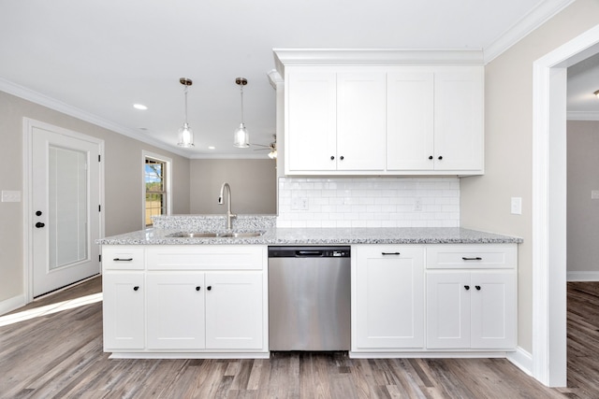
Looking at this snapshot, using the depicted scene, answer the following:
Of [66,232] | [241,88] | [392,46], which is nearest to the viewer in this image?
[392,46]

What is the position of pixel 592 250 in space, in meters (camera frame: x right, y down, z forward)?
(3.95, 0.69, 3.71)

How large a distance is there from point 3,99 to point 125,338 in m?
2.80

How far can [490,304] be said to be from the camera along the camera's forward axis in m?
1.92

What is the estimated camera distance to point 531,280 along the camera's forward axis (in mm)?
1803

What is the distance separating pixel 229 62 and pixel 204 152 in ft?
16.8

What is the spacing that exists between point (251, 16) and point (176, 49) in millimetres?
765

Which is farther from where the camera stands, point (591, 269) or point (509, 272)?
point (591, 269)

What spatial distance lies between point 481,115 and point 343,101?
1.11 meters

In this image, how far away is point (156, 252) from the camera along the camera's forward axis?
193 centimetres

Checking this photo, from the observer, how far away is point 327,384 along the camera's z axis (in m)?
1.72

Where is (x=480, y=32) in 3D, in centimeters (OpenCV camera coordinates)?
(127, -118, 194)

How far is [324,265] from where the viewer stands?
1.92 meters

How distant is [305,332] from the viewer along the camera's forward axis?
193cm

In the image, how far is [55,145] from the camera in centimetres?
335

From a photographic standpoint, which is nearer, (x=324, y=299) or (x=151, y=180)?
(x=324, y=299)

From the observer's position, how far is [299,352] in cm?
205

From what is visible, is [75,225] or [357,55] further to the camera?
[75,225]

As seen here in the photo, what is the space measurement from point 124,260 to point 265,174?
18.7ft

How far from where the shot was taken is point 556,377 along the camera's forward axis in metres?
1.70

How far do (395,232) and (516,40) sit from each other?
61.7 inches

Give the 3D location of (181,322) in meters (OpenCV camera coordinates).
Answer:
(-0.83, 0.87, 1.93)

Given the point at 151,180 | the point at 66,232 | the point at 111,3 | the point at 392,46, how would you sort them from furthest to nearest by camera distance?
1. the point at 151,180
2. the point at 66,232
3. the point at 392,46
4. the point at 111,3
